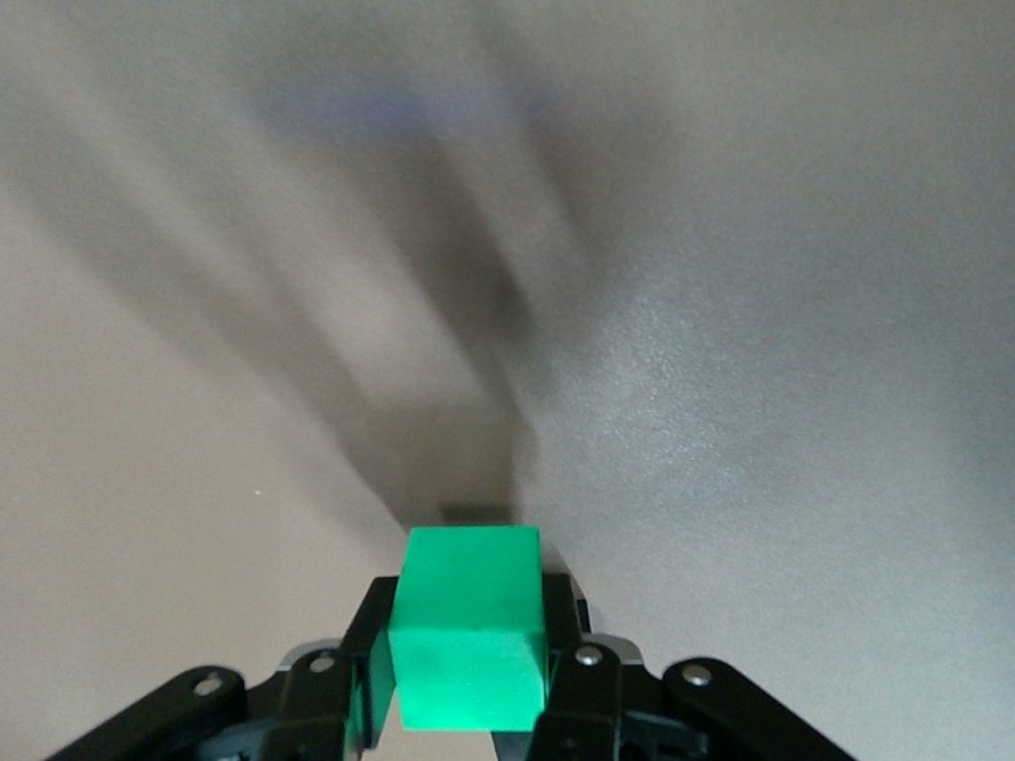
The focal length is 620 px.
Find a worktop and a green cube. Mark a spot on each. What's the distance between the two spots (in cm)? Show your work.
Worktop: pixel (763, 316), depth ~ 15.1 cm
Green cube: pixel (470, 642), depth ~ 13.8 cm
Difference in the image plane ~ 10.4 cm
Depth difference = 15.1 - 13.8 = 1.3 cm
Straight-line distance = sqrt(difference in the image plane**2 + depth difference**2) = sqrt(10.4**2 + 1.3**2) = 10.5 cm
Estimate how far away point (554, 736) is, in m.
0.087
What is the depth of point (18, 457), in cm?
17.0
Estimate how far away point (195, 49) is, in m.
0.120
